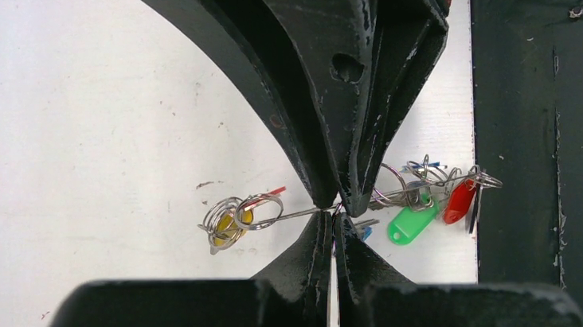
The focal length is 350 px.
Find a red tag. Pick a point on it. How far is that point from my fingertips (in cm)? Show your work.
Where the fingertips would meet: at (334, 220), depth ≈ 14.9 cm
Red tag: at (461, 198), depth ≈ 27.3 cm
Forward = object depth - fingertip depth = 27.3 - 14.9 = 12.4 cm
Right of the fingertips ≈ 9.9 cm
Down from the fingertips ≈ -0.2 cm
Straight-line distance = √(forward² + right² + down²) = √(12.4² + 9.9² + (-0.2)²) = 15.9 cm
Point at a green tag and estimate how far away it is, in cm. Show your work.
Location: (409, 222)
Edge pixels: (402, 210), (422, 229)
Size in pixels = √((422 - 402)² + (229 - 210)²) = 28 px
Real size ≈ 2.3 cm
Distance = focal length · real size / size in pixels = 350 · 2.3 / 28 = 28.7 cm
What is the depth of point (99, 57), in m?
0.320
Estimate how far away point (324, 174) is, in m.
0.125
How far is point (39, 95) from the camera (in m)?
0.331
